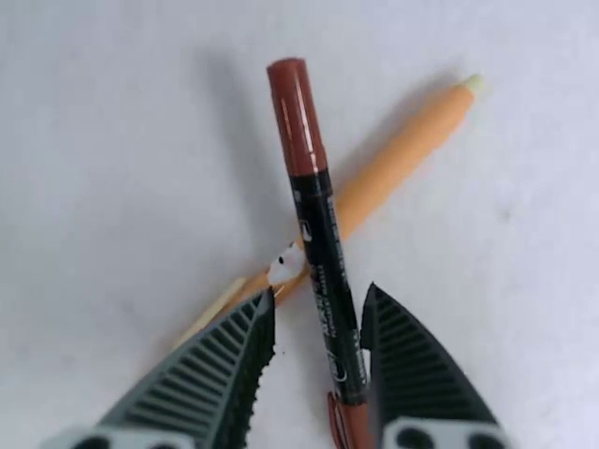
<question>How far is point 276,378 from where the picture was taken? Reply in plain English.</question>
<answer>I'd say 15.9 centimeters.</answer>
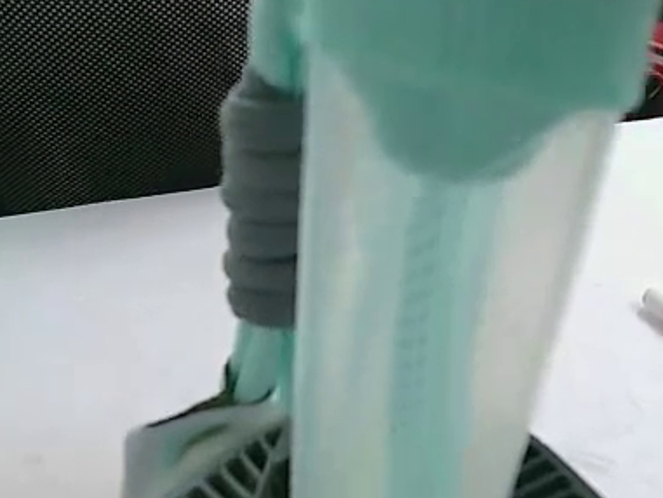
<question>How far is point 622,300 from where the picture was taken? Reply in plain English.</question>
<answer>I'd say 33.9 centimeters.</answer>
